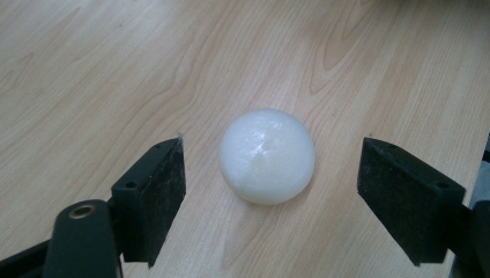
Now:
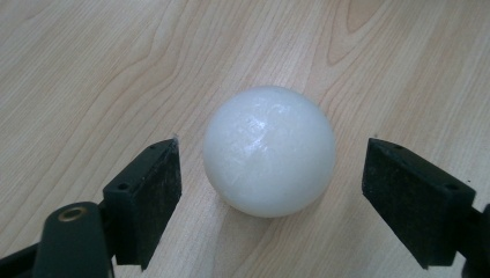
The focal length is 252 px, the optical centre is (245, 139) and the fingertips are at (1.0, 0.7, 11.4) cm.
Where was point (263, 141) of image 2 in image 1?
[263, 147]
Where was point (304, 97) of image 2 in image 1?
[293, 117]
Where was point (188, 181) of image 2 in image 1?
[204, 182]
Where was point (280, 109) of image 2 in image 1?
[274, 124]
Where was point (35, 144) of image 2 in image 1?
[81, 156]
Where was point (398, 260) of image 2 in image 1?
[367, 238]
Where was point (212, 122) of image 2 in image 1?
[224, 134]
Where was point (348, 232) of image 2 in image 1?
[329, 218]
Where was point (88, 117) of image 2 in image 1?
[124, 134]
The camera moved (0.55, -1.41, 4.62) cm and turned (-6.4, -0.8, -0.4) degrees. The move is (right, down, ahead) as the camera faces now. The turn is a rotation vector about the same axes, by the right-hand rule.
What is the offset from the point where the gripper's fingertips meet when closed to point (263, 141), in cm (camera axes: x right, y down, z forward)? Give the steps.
Match in image 1: (263, 147)
Lens distortion: small
With the camera's turn undone = (263, 147) rotated by (6.4, 0.8, 0.4) degrees = (267, 119)
Shift in y = 119 − 141 = -22 px
Pixels from centre = 119 − 139 = -20 px
Depth = (focal length × move down − pixels from centre × move ahead) / shift = (252 × (-1.41) − (-20) × 4.62) / (-22) = (-355.32 − (-92.4)) / (-22) = -262.92 / (-22) = 12.0 cm
Right of the camera = (x − centre x) × depth / focal length = (263 − 245) × 12.0 / 252 = 0.9 cm
Down from the camera = (y − centre y) × depth / focal length = (141 − 139) × 12.0 / 252 = 0.1 cm
From the fingertips = (right, down, depth) − fingertips = (0.9, 0.1, 12.0) − (1.0, 0.7, 11.4) = (-0.1, -0.6, 0.6) cm
Between the fingers? maybe
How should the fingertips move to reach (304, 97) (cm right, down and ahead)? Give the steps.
Match in image 1: (293, 117)
Lens distortion: small
With the camera's turn undone = (293, 117) rotated by (6.4, 0.8, 0.4) degrees = (298, 88)
Shift in y = 88 − 97 = -9 px, too small to triangulate
Depth ≈ 12.5 cm
Right of the camera = (x − centre x) × depth / focal length = (304 − 245) × 12.5 / 252 = 2.9 cm
Down from the camera = (y − centre y) × depth / focal length = (97 − 139) × 12.5 / 252 = -2.1 cm
From the fingertips = (right, down, depth) − fingertips = (2.9, -2.1, 12.5) − (1.0, 0.7, 11.4) = (1.9, -2.8, 1.1) cm
Between the fingers? no
